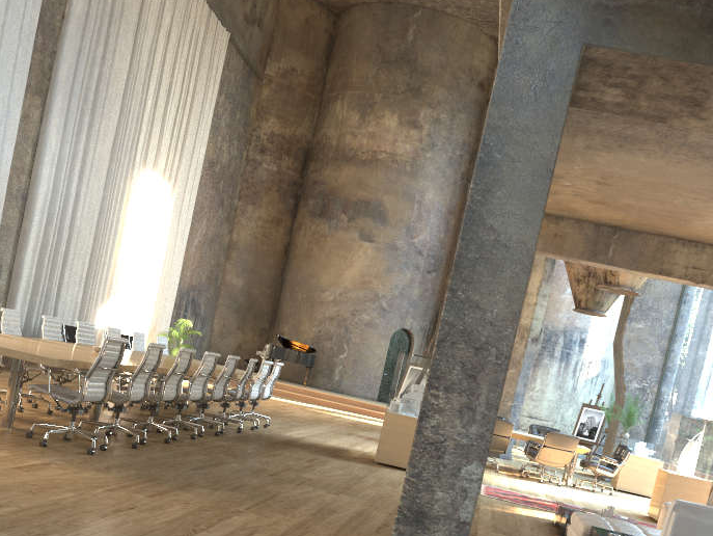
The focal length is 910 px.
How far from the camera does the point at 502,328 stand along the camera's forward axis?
5.30 meters

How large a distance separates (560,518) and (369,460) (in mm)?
3616

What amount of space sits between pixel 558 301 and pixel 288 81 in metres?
10.4

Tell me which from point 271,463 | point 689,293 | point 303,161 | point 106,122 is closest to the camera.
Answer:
point 271,463

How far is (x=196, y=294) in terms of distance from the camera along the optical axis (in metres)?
25.8

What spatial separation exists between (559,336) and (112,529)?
72.4ft

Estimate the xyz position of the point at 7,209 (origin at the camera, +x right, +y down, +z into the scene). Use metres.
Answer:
(-5.86, -0.96, 15.79)

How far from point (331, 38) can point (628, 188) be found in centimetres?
2045

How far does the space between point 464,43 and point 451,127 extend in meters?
2.36

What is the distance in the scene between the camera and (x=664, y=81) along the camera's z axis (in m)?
5.72

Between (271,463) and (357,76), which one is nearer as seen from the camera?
(271,463)

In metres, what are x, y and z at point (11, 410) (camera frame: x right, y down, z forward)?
(-3.13, 1.28, 8.19)

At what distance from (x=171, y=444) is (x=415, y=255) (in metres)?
18.4

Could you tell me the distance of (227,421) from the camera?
12.8 m

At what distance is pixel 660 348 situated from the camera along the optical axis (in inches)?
739

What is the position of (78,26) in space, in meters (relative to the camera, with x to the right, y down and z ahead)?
(-4.85, -4.12, 16.96)

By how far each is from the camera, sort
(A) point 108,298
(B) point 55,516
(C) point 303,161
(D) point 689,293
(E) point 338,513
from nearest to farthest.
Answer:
(B) point 55,516 < (E) point 338,513 < (A) point 108,298 < (D) point 689,293 < (C) point 303,161

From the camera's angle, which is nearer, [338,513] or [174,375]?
[338,513]

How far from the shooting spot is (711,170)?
368 inches

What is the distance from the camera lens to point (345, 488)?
29.3 feet

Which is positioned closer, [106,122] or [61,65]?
[61,65]

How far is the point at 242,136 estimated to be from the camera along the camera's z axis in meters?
27.4

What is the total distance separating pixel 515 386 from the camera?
1869cm
